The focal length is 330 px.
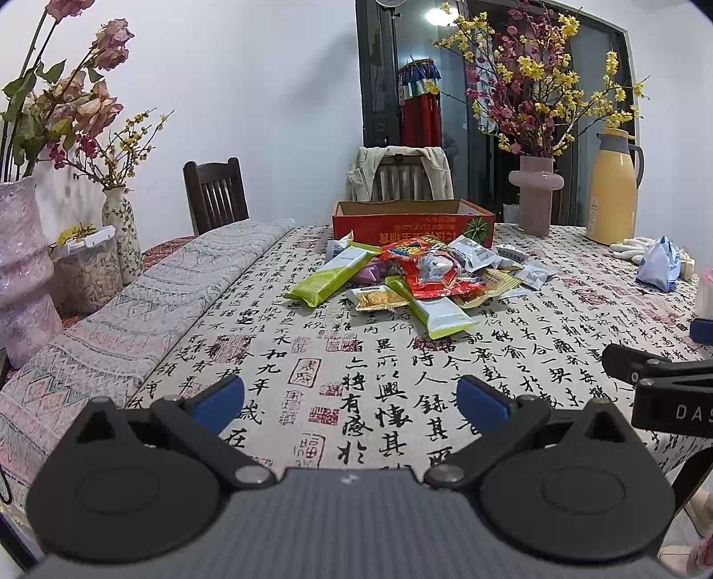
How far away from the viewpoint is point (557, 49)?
1.769 ft

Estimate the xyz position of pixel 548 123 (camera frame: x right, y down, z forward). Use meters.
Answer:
(0.485, -0.422, 0.633)

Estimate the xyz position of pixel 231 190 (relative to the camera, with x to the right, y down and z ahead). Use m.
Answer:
(-0.494, -0.433, 1.272)

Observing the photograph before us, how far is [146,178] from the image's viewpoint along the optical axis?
0.747 m

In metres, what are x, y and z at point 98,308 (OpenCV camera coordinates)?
(-0.417, 0.022, 0.433)

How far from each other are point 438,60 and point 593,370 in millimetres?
2370

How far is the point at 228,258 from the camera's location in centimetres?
59.0

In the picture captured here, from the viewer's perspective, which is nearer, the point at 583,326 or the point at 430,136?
the point at 583,326

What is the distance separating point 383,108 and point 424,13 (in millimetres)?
856

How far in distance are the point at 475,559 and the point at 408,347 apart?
0.290 m

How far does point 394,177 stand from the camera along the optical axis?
5.063ft

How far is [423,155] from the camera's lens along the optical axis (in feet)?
4.792

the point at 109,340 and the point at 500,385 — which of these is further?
the point at 109,340

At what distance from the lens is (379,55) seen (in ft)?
5.920

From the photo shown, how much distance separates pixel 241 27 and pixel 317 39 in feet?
2.160

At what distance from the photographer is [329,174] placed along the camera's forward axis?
2.024 m

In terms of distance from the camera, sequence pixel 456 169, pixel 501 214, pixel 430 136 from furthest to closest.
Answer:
pixel 501 214 → pixel 456 169 → pixel 430 136

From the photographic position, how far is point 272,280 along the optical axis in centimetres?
51.5

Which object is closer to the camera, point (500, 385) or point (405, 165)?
point (500, 385)

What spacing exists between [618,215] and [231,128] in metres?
1.452

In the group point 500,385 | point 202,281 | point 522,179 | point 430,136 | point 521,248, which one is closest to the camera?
point 500,385

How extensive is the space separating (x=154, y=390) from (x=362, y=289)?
27.1 cm

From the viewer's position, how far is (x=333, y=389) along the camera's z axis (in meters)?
0.271
